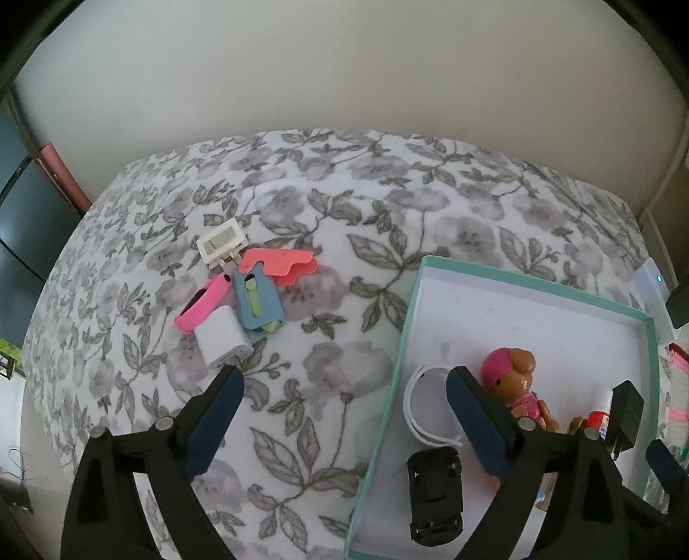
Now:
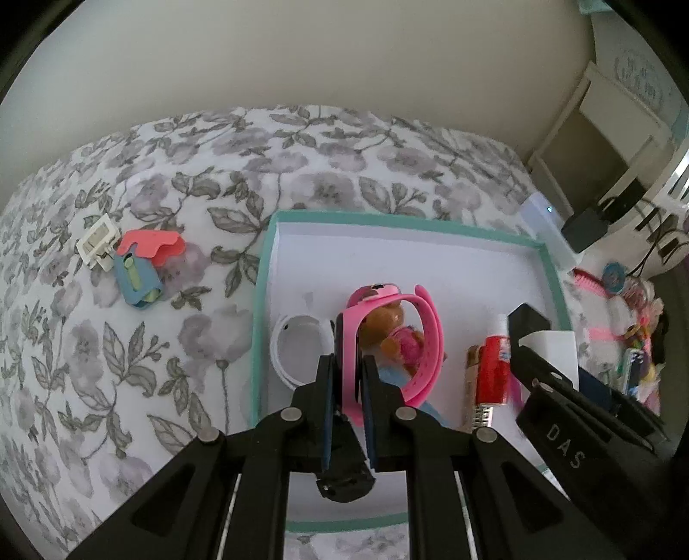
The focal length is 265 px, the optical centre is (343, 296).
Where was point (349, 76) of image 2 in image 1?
[482, 112]
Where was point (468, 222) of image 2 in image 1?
[591, 287]
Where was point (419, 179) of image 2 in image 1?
[551, 235]
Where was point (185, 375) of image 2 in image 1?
[303, 399]
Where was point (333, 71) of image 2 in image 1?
[467, 105]
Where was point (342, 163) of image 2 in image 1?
[482, 208]
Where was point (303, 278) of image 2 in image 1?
[442, 327]
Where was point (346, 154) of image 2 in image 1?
[485, 199]
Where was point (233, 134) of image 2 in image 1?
[370, 158]
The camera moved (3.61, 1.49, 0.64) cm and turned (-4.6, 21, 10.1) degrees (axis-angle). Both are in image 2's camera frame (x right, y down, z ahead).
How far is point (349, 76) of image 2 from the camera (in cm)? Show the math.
Same point in image 1: (482, 112)
Lens distortion: too large to triangulate
Estimated depth: about 30.9 cm
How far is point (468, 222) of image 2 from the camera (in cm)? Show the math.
Same point in image 1: (591, 287)
Lens distortion: too large to triangulate
Estimated depth: about 26.2 cm
